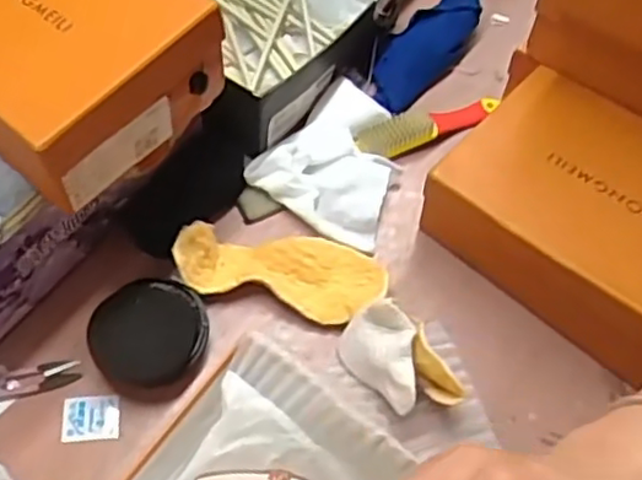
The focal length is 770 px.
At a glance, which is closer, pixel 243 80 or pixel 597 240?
pixel 597 240

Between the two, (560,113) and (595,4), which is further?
(560,113)

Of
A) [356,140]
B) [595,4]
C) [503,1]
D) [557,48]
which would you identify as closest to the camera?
[595,4]

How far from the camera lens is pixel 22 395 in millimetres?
629

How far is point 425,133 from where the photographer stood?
0.770 meters

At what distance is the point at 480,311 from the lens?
688mm

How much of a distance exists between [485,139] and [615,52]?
0.406 feet

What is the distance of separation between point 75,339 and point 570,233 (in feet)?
1.372

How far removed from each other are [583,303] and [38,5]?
1.575 feet

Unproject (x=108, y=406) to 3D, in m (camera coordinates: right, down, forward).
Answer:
(-0.176, 0.137, 0.631)

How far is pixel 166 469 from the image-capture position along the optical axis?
55.5 cm

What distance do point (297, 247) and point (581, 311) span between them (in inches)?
9.35

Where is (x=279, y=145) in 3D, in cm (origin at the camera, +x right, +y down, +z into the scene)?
(-4.1, -9.1, 72.7)

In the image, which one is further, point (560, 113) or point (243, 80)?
point (243, 80)

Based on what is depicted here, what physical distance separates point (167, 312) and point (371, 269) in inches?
7.15

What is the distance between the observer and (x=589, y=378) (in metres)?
0.661

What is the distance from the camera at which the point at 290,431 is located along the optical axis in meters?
0.568

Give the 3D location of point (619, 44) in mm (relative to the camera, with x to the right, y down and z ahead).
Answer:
(240, -159, 632)

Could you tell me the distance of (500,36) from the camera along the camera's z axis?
86.0 cm

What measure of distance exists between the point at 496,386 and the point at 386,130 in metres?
0.263

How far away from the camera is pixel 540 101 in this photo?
69.4 centimetres

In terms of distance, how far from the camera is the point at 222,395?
22.40 inches

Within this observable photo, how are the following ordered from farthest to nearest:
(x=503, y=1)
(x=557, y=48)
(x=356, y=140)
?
1. (x=503, y=1)
2. (x=356, y=140)
3. (x=557, y=48)
